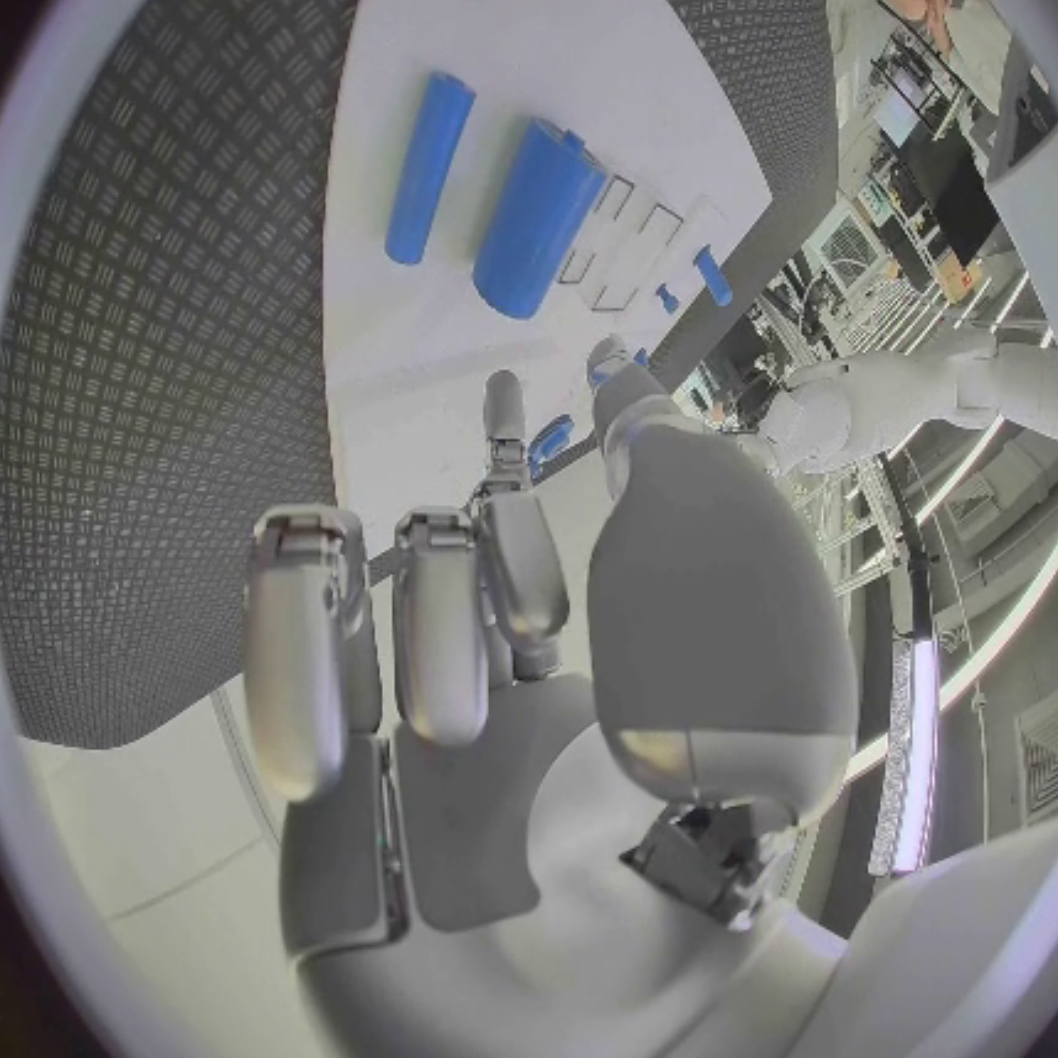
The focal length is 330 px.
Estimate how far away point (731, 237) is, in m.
0.280
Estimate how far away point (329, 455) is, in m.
0.165
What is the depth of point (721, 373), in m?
1.701
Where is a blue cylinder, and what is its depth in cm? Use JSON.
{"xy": [551, 186], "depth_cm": 9.9}
